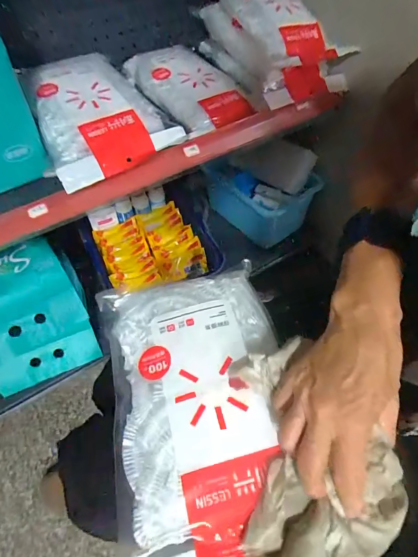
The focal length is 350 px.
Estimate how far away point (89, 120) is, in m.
0.486
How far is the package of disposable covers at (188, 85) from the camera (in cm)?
61.0
